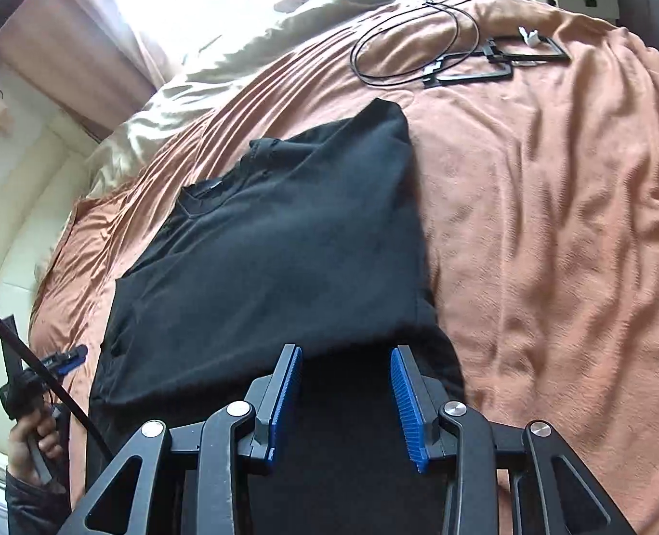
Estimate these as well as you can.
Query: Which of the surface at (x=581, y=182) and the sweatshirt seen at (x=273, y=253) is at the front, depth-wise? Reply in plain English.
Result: Weighing the surface at (x=581, y=182) against the sweatshirt seen at (x=273, y=253) for camera distance, the nearer is the surface at (x=581, y=182).
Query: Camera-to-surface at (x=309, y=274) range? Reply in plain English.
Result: In camera coordinates, the surface at (x=309, y=274) has a depth of 24.7 cm.
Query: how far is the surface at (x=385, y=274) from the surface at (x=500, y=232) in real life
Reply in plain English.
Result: The actual distance between the surface at (x=500, y=232) and the surface at (x=385, y=274) is close to 8.9 cm.
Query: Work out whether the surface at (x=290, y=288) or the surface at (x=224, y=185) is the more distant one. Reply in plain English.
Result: Of the two, the surface at (x=290, y=288) and the surface at (x=224, y=185), the farther is the surface at (x=224, y=185).
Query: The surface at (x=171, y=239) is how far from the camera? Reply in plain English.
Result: Looking through the camera, the surface at (x=171, y=239) is about 42.9 cm away.
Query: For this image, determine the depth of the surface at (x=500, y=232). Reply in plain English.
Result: From the lens, the surface at (x=500, y=232) is about 18.6 cm away.
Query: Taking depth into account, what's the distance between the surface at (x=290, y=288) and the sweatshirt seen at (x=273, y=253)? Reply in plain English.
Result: A straight line from the surface at (x=290, y=288) to the sweatshirt seen at (x=273, y=253) would be 4.7 cm long.
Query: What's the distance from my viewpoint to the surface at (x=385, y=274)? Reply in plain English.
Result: The surface at (x=385, y=274) is at a depth of 21.7 cm.
